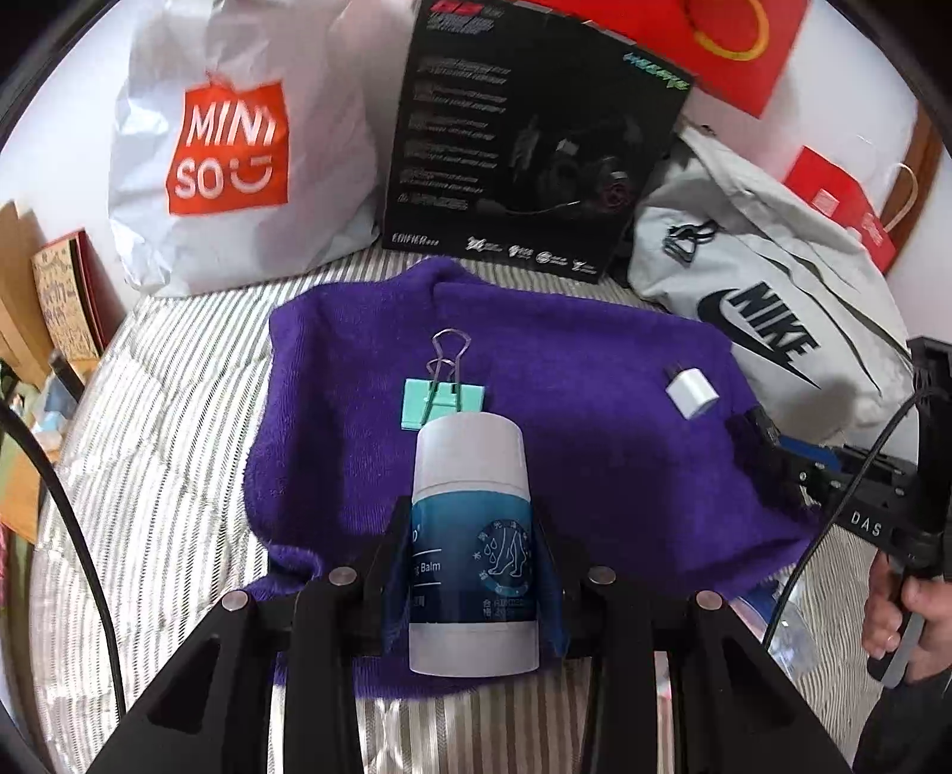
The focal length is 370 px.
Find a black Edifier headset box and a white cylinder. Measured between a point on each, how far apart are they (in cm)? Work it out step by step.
Black Edifier headset box: at (536, 122), depth: about 19.8 cm
White cylinder: at (474, 624), depth: about 7.5 cm
Difference in the image plane: about 26.1 cm
Depth difference = 19.8 - 7.5 = 12.3 cm
Total distance = sqrt(difference in the image plane^2 + depth difference^2) = sqrt(26.1^2 + 12.3^2) = 28.9 cm
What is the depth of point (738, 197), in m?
0.196
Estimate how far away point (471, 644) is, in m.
0.073
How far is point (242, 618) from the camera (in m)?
0.056
